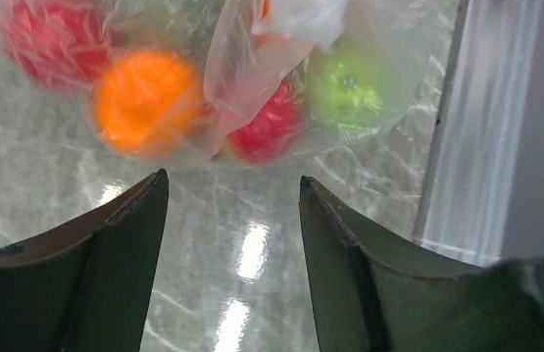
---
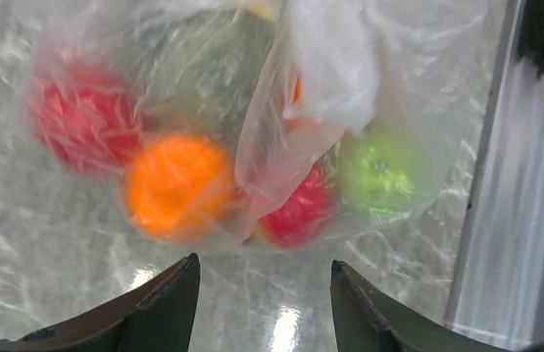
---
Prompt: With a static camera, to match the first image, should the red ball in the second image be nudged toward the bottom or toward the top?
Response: toward the top

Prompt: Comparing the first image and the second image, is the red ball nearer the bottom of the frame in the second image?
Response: yes

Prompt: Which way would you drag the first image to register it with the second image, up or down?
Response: down

